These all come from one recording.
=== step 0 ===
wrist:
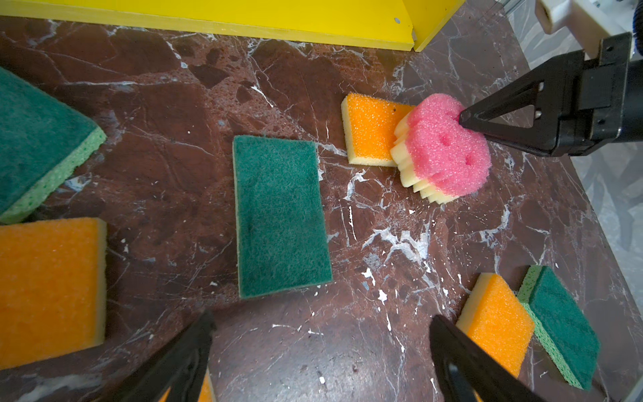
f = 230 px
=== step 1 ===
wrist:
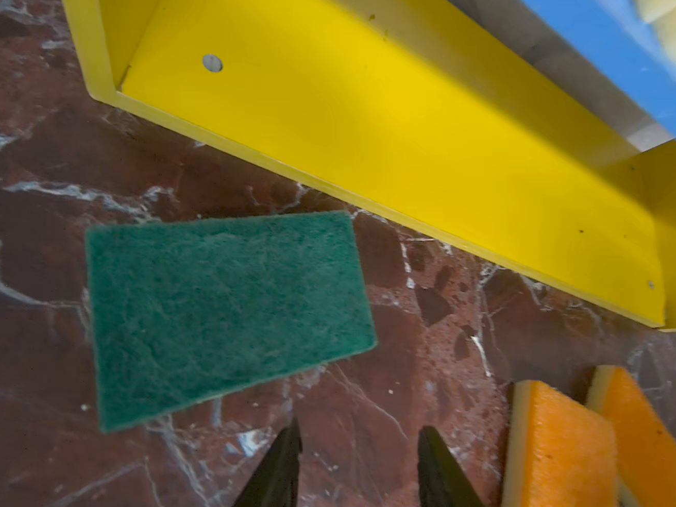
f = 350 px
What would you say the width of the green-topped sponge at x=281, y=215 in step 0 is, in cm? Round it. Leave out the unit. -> 7
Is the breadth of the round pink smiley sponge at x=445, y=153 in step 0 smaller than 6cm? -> no
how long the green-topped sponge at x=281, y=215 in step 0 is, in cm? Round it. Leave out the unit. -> 11
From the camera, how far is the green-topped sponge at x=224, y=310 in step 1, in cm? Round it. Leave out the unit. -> 15
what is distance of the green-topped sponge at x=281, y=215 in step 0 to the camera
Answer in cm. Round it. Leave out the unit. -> 18
